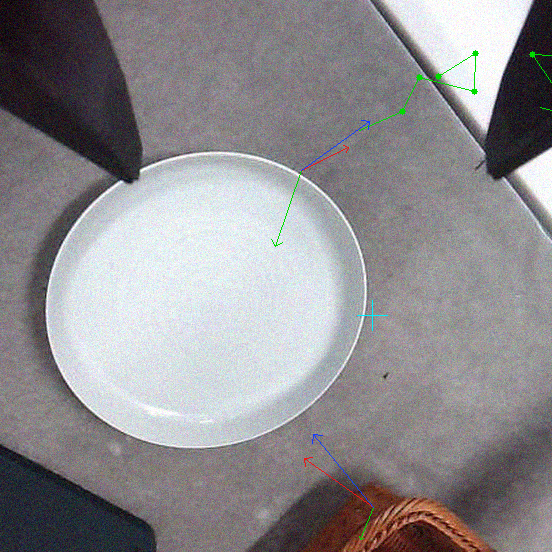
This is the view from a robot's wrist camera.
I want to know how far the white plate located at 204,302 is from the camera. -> 35 centimeters
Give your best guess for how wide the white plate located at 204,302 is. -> 18 centimeters
